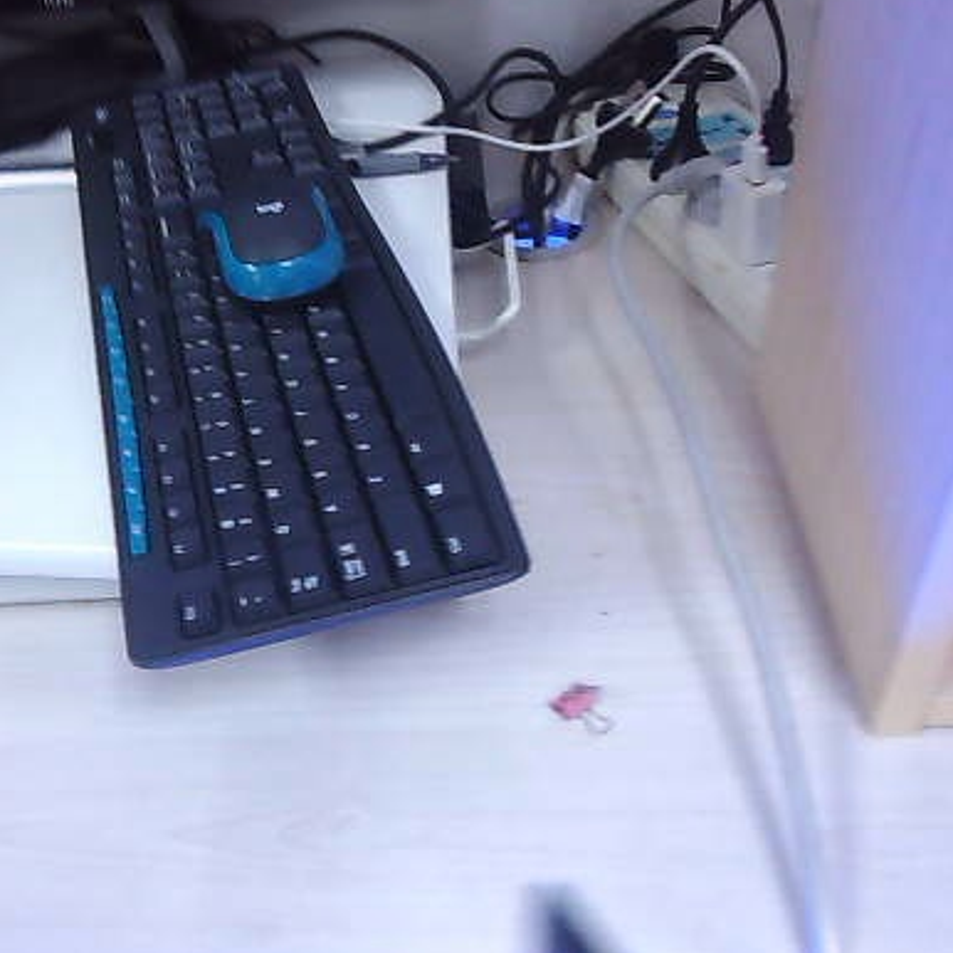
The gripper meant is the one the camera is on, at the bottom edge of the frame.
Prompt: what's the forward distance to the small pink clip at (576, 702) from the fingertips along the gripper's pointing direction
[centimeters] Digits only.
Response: 26.0

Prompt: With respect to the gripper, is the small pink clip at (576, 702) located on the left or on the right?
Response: right

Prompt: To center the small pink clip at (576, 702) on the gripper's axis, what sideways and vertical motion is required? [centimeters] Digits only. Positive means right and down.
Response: [9.2, 21.8]

